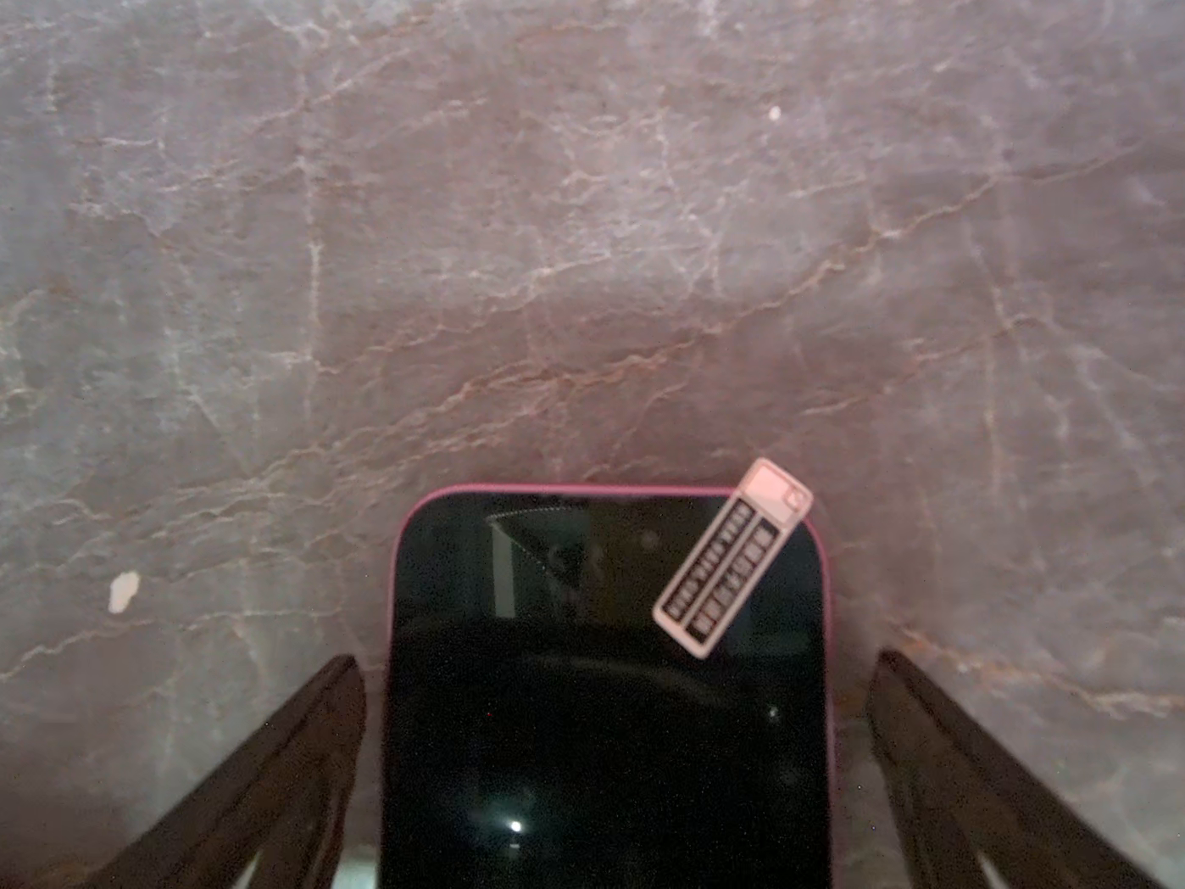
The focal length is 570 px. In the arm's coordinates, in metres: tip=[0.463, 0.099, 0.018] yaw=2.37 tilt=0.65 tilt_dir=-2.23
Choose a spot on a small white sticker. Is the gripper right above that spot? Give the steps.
Small white sticker: at (727, 561)
Spot straight below the gripper: (610, 696)
Error right in the image ≈ 0.019 m
Error up in the image ≈ 0.021 m
Image right, in the arm's axes = (cos(yaw), sin(yaw)) = (cos(2.37), sin(2.37)) = (-0.717, 0.697)
Image up, in the arm's axes = (-sin(yaw), cos(yaw)) = (-0.697, -0.717)
Move = error right × image right + error up × image up = 0.019 × (-0.717, 0.697) + 0.021 × (-0.697, -0.717) = (-0.028, -0.002) m
Target = tip + move = (0.463, 0.099) + (-0.028, -0.002) = (0.435, 0.097) m
Length of the move = √((-0.028)² + (-0.002)²) = 0.028 m
Lined up (within 0.02 m)? 0.028 ≥ 0.02, so no
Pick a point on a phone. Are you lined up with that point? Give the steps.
Phone: at (592, 756)
Spot straight below the gripper: (610, 696)
Error right in the image ≈ -0.003 m
Error up in the image ≈ -0.007 m
Image right, in the arm's axes = (cos(yaw), sin(yaw)) = (cos(2.37), sin(2.37)) = (-0.717, 0.697)
Image up, in the arm's axes = (-sin(yaw), cos(yaw)) = (-0.697, -0.717)
Move = error right × image right + error up × image up = -0.003 × (-0.717, 0.697) + (-0.007) × (-0.697, -0.717) = (0.007, 0.003) m
Target = tip + move = (0.463, 0.099) + (0.007, 0.003) = (0.470, 0.102) m
Length of the move = √(0.007² + 0.003²) = 0.008 m
Lined up (within 0.02 m)? 0.008 < 0.02, so yes
